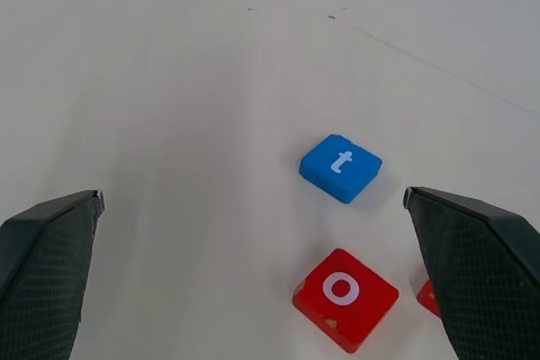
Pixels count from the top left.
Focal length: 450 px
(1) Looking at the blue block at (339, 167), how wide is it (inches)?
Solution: 1.2 in
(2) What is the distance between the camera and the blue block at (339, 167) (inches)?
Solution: 8.4 in
